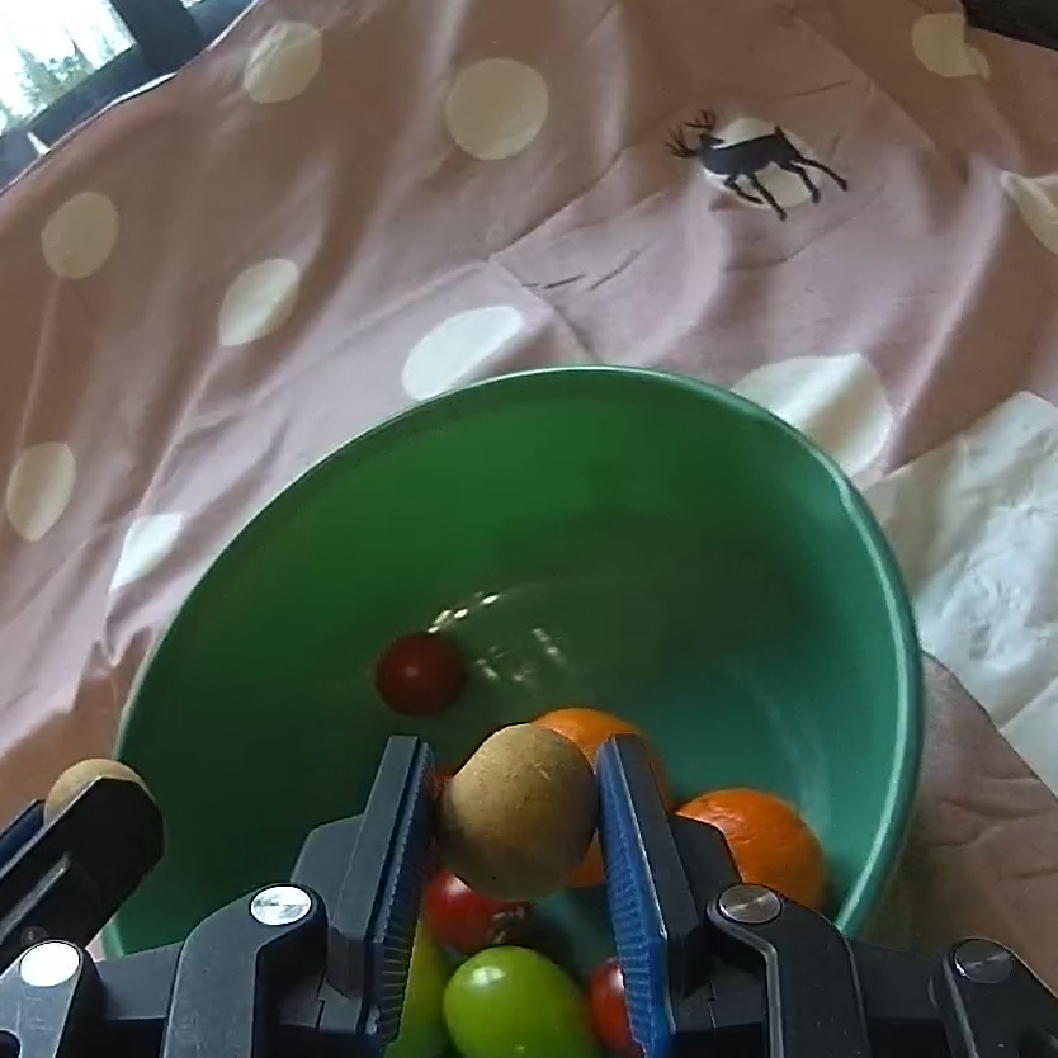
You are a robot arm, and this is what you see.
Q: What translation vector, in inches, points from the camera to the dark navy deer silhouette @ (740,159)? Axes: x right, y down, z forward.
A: (4.7, -8.6, 14.9)
